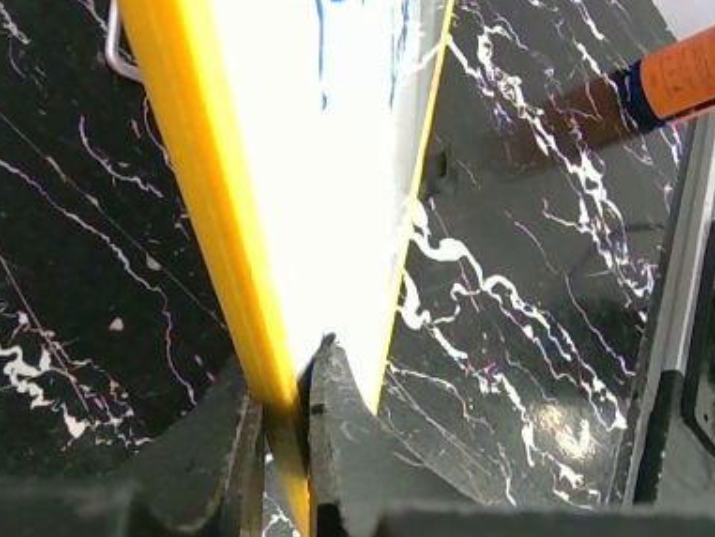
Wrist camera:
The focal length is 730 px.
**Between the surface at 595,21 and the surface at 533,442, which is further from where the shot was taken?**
surface at 595,21

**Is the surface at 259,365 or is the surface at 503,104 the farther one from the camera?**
surface at 503,104

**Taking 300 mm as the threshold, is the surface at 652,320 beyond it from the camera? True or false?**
true

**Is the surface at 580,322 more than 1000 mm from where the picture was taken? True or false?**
false

